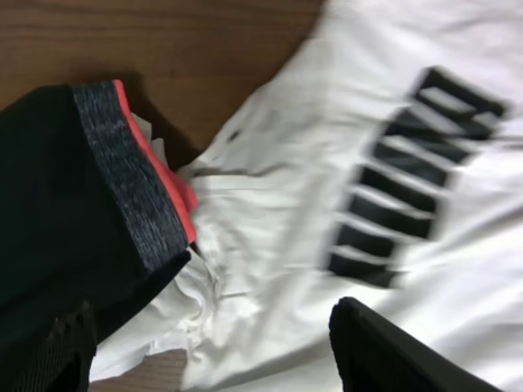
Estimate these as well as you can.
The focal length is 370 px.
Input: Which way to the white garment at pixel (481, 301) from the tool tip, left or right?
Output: Right
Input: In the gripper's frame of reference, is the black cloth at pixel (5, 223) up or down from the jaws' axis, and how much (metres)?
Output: Down by 0.066 metres
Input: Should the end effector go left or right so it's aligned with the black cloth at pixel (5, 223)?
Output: Left
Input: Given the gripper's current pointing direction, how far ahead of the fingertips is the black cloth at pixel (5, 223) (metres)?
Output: 0.153 metres
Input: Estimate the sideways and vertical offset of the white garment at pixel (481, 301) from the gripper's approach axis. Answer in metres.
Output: Right by 0.235 metres / down by 0.158 metres
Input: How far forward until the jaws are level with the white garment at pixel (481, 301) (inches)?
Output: 6.8 inches
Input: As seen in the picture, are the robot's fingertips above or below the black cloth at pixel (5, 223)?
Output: Below
